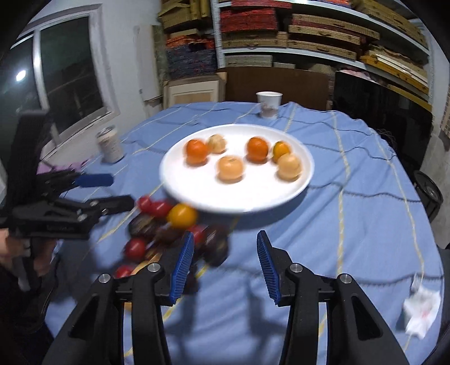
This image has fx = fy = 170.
From the camera's viewpoint, should the yellow fruit located at (181, 216) be moved left or right to close the sideways gap to the paper cup? right
Explaining to a person looking back at the camera: is the paper cup on their right or left relative to the yellow fruit located at (181, 216)? left
